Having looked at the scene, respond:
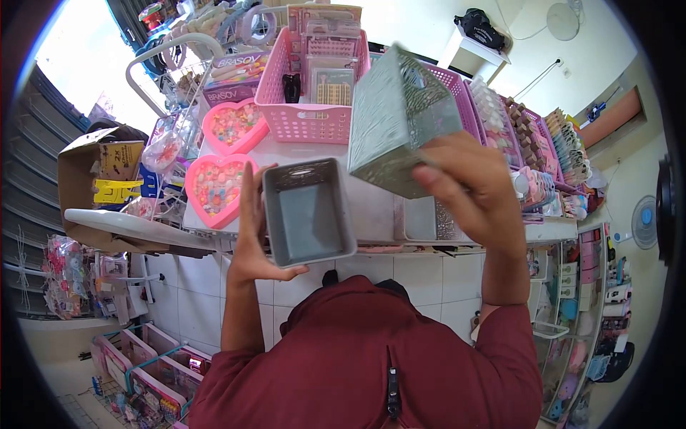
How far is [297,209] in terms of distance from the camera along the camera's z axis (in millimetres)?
362

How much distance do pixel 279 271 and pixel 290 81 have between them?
0.376 meters

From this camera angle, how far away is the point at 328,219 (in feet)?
1.192

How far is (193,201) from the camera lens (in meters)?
0.336

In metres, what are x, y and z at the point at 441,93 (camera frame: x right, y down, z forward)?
(0.127, -0.144, 0.223)

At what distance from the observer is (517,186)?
0.948 ft

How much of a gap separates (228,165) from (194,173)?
7.4cm

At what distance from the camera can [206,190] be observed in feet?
1.167

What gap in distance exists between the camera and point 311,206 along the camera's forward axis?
1.201 feet

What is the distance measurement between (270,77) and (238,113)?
117mm

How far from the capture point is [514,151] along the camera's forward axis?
1.253ft

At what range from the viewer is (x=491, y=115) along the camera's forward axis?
37.2 cm

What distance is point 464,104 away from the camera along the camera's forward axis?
42.2cm

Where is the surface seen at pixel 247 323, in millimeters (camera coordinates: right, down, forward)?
(-161, 202, 331)

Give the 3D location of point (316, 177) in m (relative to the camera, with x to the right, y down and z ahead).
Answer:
(-0.036, -0.053, 0.365)
